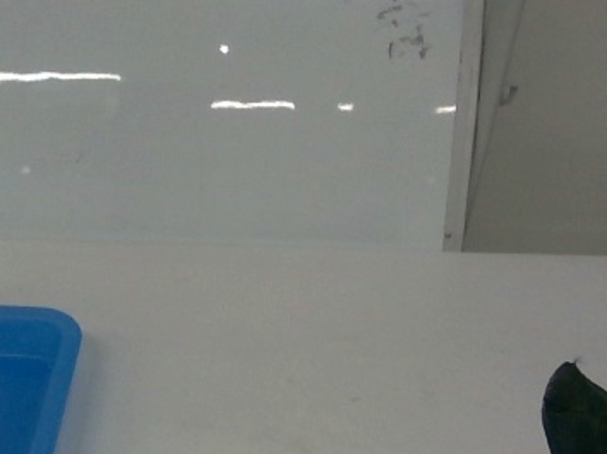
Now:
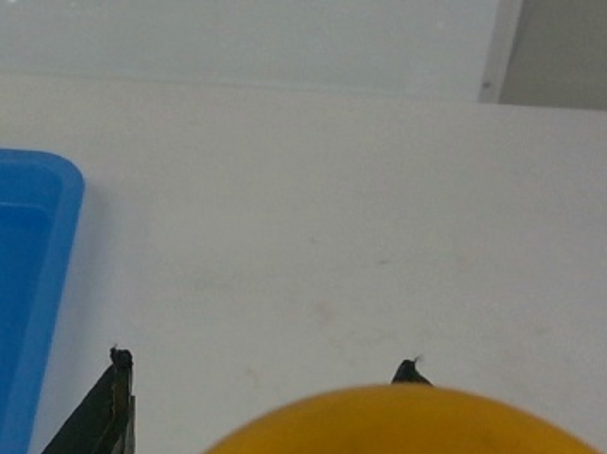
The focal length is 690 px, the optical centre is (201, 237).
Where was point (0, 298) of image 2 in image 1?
[3, 441]
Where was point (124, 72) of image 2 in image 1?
[120, 235]
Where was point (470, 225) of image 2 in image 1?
[436, 363]
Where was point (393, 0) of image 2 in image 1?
[356, 166]
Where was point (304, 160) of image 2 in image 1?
[282, 308]
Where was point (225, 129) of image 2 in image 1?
[211, 283]
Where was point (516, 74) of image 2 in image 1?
[475, 225]
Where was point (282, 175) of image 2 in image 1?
[262, 323]
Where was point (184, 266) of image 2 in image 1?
[171, 408]
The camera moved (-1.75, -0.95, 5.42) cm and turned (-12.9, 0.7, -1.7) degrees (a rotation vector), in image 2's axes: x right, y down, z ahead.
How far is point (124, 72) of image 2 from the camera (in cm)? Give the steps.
Same point in image 1: (120, 235)
Lens distortion: small
Corrected for the turn = (120, 235) rotated by (12.9, -0.7, 1.7) degrees = (112, 74)
Shift in x = 112 - 124 = -12 px
Pixels from centre = 112 - 201 = -89 px
Depth = (focal length · move right - pixels from centre · move ahead) / shift = (690 · (-1.75) - (-89) · 5.42) / (-12) = (-1207.5 - (-482.38)) / (-12) = -725.12 / (-12) = 60.4 cm
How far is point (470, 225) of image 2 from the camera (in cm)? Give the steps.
Same point in image 1: (436, 363)
Lens distortion: small
Corrected for the turn = (436, 363) rotated by (12.9, -0.7, 1.7) degrees = (421, 213)
Shift in x = 421 - 470 = -49 px
Pixels from centre = 421 - 201 = 220 px
Depth = (focal length · move right - pixels from centre · move ahead) / shift = (690 · (-1.75) - 220 · 5.42) / (-49) = (-1207.5 - 1192.4) / (-49) = -2399.9 / (-49) = 49.0 cm
